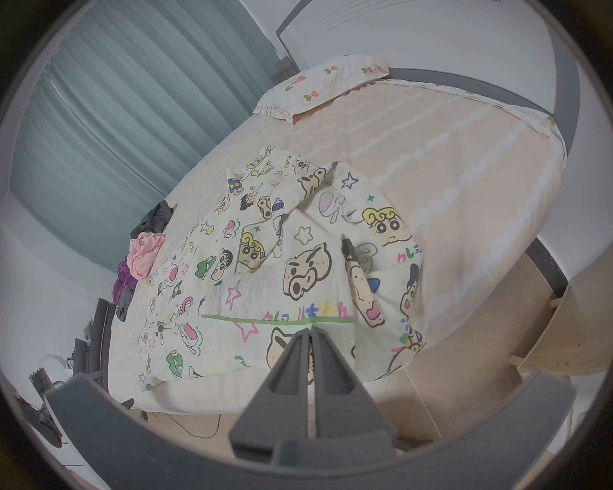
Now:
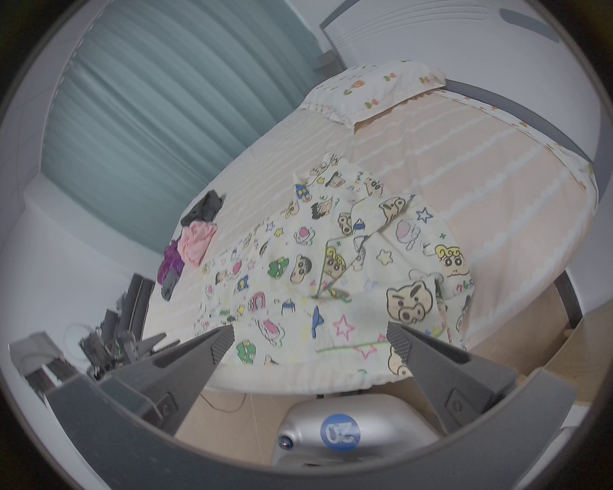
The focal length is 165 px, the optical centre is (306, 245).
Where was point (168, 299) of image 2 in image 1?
[123, 319]
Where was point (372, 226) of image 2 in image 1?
[291, 203]
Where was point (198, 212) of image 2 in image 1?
[147, 224]
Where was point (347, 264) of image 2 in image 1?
[267, 251]
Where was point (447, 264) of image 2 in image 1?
[380, 230]
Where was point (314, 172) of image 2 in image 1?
[250, 166]
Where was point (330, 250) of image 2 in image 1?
[246, 236]
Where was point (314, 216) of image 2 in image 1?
[242, 208]
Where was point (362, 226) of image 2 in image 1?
[281, 205]
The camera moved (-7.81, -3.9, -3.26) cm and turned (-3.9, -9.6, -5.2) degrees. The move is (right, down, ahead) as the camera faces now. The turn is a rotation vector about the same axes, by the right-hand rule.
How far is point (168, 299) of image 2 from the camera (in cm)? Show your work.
Match in image 1: (123, 319)
Lens distortion: too large to triangulate
Estimated depth ≈ 59.6 cm
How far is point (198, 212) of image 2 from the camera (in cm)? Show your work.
Match in image 1: (147, 224)
Lens distortion: too large to triangulate
Estimated depth ≈ 66.1 cm
